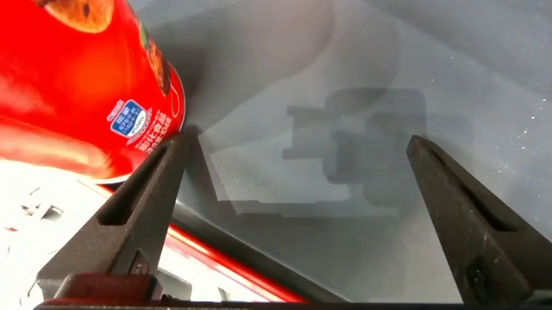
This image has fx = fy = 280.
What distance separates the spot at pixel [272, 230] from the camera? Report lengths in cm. approximately 12.8 centimeters
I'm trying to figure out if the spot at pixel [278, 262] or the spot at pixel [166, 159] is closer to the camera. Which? the spot at pixel [166, 159]
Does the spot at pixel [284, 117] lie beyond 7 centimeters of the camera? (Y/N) Y
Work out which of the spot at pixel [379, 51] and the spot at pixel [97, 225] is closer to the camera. the spot at pixel [97, 225]
